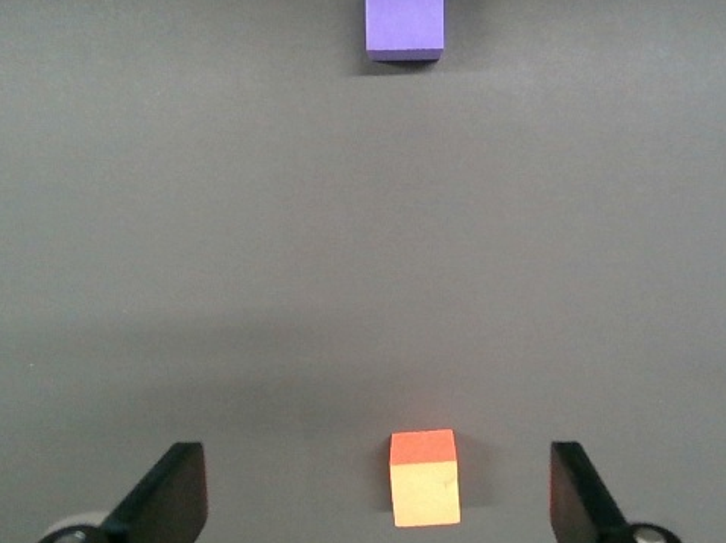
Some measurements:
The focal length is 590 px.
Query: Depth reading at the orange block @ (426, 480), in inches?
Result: It's about 20.7 inches away.
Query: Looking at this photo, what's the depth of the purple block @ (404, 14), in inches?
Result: Estimated at 18.2 inches.
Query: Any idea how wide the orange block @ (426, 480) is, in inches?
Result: 2.4 inches wide.
